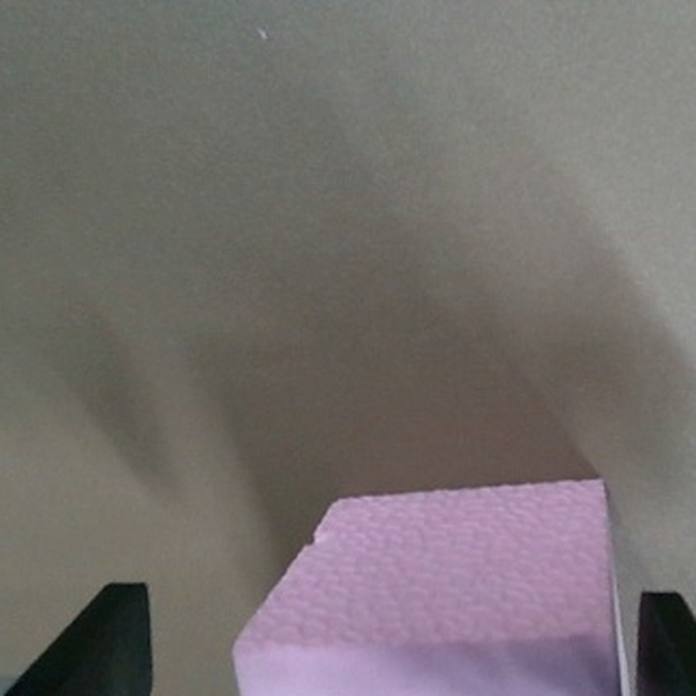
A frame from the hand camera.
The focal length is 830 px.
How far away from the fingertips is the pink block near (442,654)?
4.2cm.
